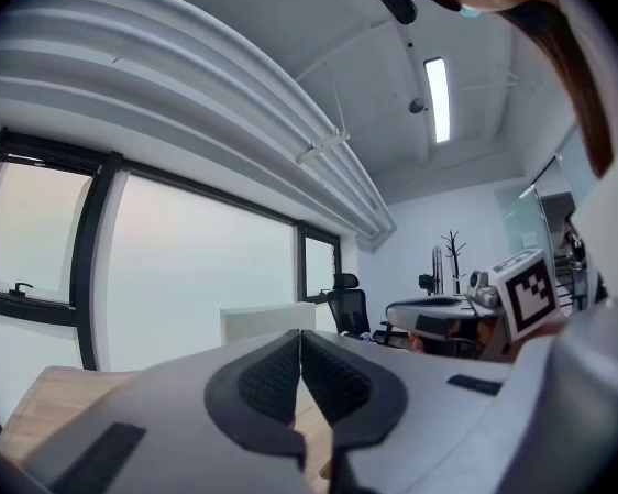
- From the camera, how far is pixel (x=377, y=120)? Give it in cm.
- About 213.1 centimetres
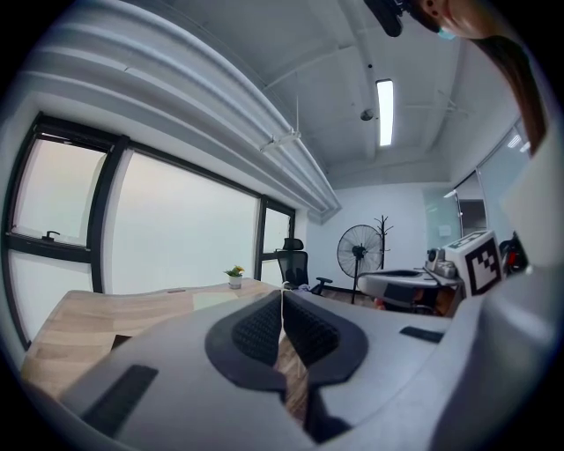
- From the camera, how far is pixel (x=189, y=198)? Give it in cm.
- About 113.9 centimetres
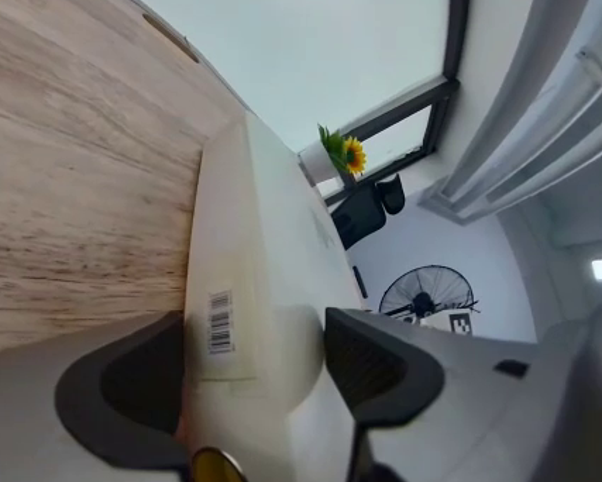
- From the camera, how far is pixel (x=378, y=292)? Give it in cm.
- About 296.2 centimetres
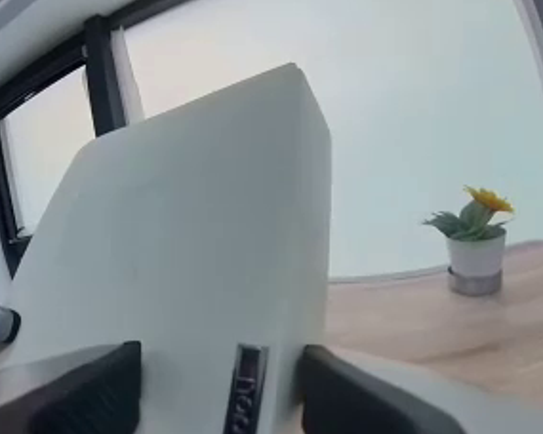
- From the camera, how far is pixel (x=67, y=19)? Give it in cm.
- About 84.4 centimetres
